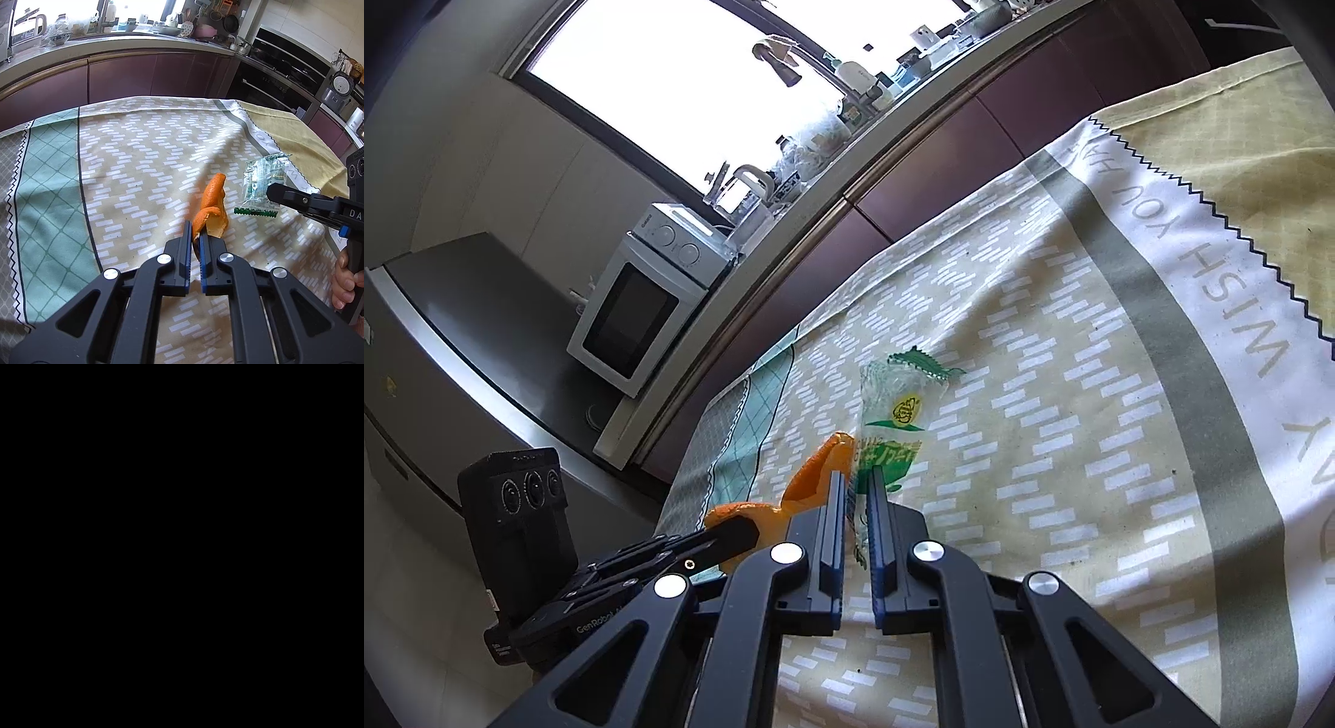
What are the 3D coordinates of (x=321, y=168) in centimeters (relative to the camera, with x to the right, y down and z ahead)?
(34.0, -3.3, 32.0)

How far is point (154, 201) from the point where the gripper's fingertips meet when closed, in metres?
0.053

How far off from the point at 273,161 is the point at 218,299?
5.76 inches

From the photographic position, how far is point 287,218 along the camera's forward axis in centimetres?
19.1

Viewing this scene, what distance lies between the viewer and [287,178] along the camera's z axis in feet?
0.822

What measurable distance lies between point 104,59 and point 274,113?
57.2cm

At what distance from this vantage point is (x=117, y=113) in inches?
9.46

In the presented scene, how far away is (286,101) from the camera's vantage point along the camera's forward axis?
123.0 cm

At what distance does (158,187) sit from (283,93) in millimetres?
1601

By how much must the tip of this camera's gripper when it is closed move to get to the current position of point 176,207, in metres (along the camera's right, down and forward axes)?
(-0.014, -0.010, 0.035)

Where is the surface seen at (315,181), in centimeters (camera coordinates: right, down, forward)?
(26.7, 0.0, 27.0)

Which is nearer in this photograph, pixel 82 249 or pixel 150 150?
pixel 82 249

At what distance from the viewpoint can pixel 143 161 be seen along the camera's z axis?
0.195 meters

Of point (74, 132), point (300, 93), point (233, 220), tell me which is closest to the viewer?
point (233, 220)

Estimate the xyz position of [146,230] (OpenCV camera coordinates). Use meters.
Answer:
(-0.031, 0.042, 0.146)

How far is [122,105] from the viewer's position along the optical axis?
25.1 cm

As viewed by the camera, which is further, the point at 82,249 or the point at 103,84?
the point at 103,84

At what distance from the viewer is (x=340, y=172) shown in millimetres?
337

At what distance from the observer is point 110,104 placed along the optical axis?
246 millimetres

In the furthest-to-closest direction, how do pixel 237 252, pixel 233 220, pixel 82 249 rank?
pixel 233 220, pixel 237 252, pixel 82 249

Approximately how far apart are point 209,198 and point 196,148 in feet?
0.348

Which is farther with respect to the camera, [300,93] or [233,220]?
[300,93]

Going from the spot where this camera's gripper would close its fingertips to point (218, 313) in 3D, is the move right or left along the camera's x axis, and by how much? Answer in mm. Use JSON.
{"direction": "right", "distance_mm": 19}

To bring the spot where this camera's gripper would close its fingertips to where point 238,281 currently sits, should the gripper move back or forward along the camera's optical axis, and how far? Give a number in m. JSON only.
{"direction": "back", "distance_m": 0.069}

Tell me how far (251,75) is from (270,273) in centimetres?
166.7

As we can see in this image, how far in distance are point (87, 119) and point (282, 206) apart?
0.305m

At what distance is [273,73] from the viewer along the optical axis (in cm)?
112.4
